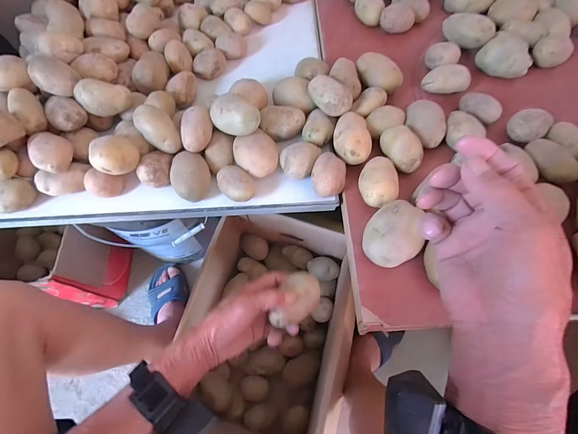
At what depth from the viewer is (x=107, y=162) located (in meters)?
0.43

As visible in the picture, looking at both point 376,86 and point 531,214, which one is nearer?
point 531,214

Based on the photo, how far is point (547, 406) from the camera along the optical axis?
180 mm

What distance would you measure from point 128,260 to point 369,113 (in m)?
0.71

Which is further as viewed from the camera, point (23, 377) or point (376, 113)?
point (376, 113)

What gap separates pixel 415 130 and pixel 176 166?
14.49 inches

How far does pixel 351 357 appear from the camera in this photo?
63.5 cm

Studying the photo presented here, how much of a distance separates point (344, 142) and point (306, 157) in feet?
0.20

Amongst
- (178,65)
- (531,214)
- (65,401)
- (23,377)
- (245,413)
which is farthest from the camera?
(65,401)

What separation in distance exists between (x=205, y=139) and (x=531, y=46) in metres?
0.61

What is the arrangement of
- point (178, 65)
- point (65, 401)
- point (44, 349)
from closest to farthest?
point (44, 349) < point (178, 65) < point (65, 401)

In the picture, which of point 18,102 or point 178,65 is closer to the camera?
point 18,102

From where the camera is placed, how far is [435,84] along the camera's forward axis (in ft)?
1.73

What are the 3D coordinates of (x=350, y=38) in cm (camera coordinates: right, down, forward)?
(12.1, -35.5, 61.3)

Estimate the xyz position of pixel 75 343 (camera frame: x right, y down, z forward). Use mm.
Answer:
(-299, 177, 439)

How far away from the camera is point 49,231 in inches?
31.84

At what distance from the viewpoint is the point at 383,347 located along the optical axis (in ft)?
2.30

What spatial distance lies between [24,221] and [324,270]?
53.8 cm

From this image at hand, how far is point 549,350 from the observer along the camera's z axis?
7.16 inches

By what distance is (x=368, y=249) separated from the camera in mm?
395

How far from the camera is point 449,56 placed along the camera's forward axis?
1.750 feet

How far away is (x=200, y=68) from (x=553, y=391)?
2.097ft

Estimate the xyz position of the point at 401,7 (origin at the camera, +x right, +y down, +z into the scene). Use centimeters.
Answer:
(21.0, -39.4, 57.6)
